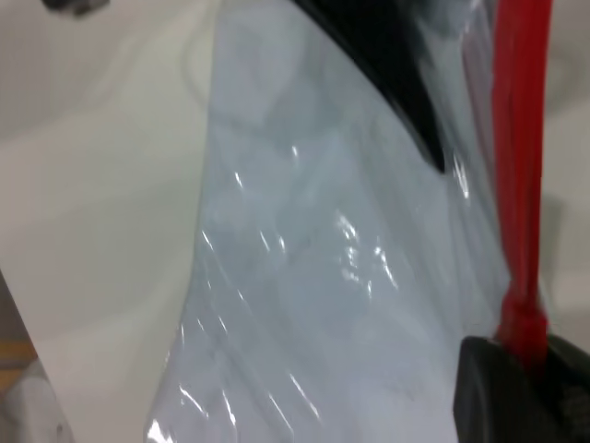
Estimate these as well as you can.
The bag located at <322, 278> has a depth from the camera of 29 centimeters.
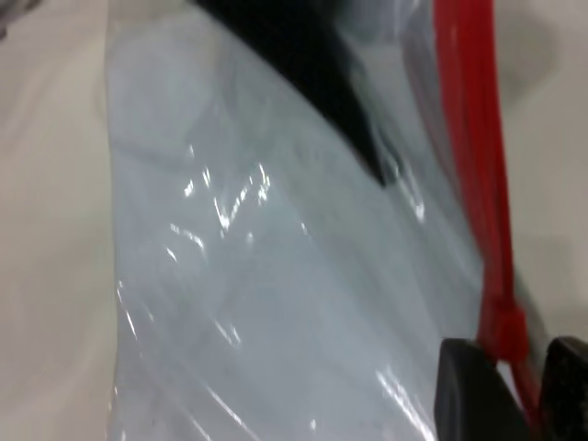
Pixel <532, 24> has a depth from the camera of 25 centimeters.
